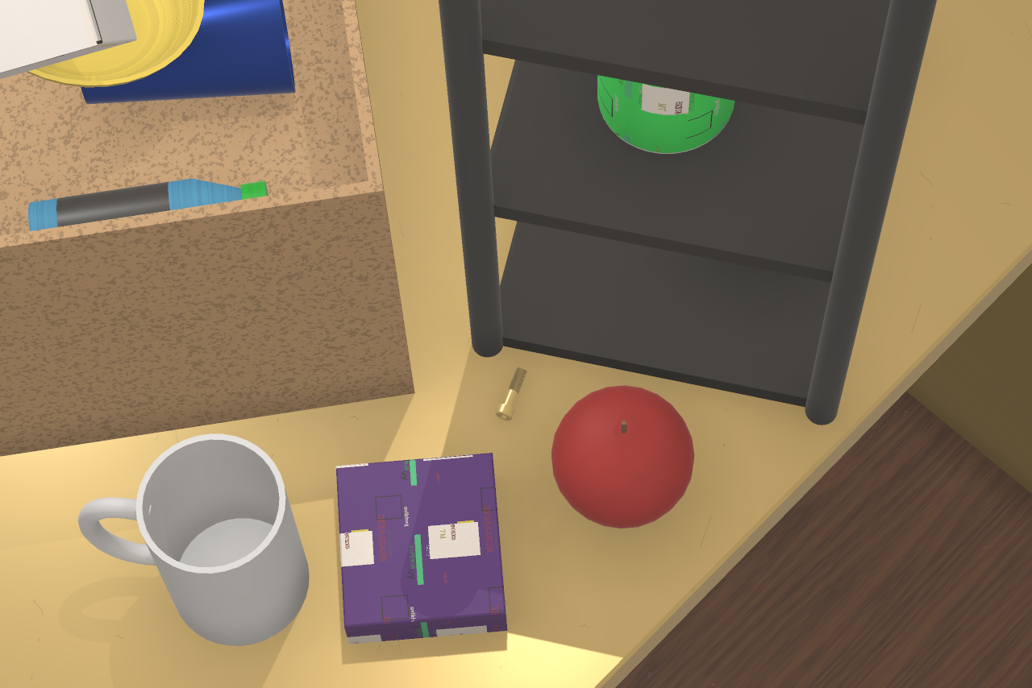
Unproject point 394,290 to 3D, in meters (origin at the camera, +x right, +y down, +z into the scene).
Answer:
(-0.058, -0.026, 1.147)

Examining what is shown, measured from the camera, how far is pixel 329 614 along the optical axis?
1206 millimetres

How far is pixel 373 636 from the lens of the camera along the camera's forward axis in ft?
3.905

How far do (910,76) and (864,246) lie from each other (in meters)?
0.141

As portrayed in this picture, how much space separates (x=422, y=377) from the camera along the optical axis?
1261 millimetres

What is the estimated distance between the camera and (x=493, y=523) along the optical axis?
1.194 m

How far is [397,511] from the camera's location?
1.198 meters

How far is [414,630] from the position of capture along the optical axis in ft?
3.892

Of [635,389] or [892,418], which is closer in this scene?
[635,389]

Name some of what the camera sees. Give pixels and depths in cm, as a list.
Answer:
- box (420, 549): 118.9 cm

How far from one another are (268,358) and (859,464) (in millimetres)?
1095

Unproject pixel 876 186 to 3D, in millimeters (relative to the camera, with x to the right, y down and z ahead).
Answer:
(153, -67, 1012)

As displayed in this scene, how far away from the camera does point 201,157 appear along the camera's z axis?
1.318 meters

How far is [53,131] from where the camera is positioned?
4.354ft

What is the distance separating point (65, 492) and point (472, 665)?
232mm

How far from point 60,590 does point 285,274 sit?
224mm

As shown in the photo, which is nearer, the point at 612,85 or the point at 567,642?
the point at 612,85
